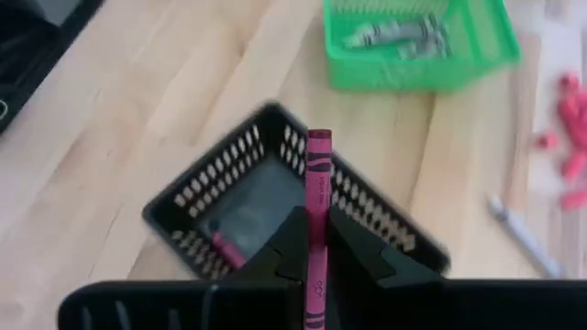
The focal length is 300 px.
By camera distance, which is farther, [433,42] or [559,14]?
[559,14]

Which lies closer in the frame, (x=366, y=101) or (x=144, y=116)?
(x=144, y=116)

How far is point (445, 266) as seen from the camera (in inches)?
6.86

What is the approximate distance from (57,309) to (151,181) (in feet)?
0.34

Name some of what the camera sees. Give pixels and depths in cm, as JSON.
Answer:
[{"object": "pink crayon", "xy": [318, 174], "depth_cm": 9.9}, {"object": "green tray", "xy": [417, 41], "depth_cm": 28.3}, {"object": "black tray", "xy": [276, 196], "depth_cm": 23.5}]

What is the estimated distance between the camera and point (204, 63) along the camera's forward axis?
10.65 inches

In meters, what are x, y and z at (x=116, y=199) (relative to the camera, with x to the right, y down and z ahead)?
(-0.136, 0.024, 0.225)

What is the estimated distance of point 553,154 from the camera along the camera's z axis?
26.5 cm

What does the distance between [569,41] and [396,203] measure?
0.27 meters

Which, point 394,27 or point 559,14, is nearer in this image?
point 394,27

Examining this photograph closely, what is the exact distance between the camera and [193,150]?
24.3cm

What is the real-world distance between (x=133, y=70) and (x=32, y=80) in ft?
0.27

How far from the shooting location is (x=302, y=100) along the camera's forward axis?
26.5cm

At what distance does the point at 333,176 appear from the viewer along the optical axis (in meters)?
0.21

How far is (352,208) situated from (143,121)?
185 mm

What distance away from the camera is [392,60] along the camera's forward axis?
0.23 m

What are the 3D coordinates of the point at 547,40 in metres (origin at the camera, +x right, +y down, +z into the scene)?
(0.266, -0.133, 0.307)

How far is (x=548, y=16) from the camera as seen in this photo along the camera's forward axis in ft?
1.04
